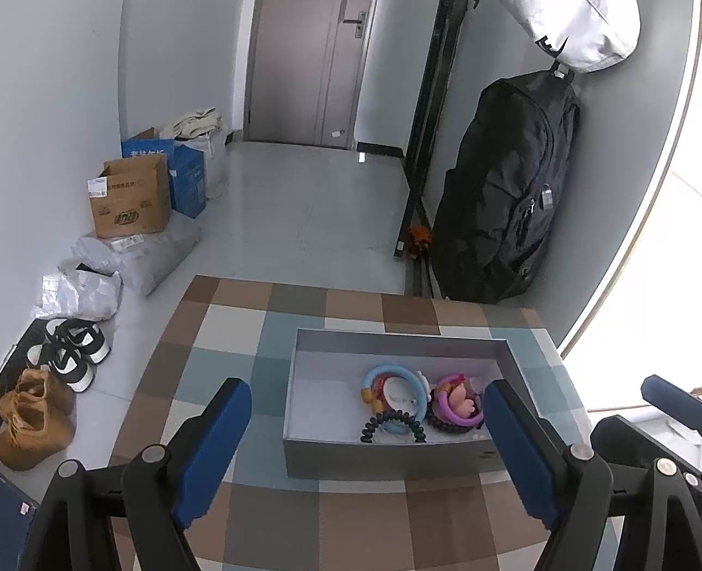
Answer this for the image: the grey open box located at <393, 457> closer to the camera than the black backpack located at <508, 198>? Format: JSON
Answer:
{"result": true}
100 mm — is the checkered tablecloth located at <366, 536> closer than that to the camera? Format: JSON
Answer:
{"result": false}
Distance from camera: which is greater, point <245, 96> or point <385, 301>? Format: JSON
Answer:
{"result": "point <245, 96>"}
Report the depth value at point <611, 333>. I need it in mm. Format: JSON
Answer:
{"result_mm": 452}
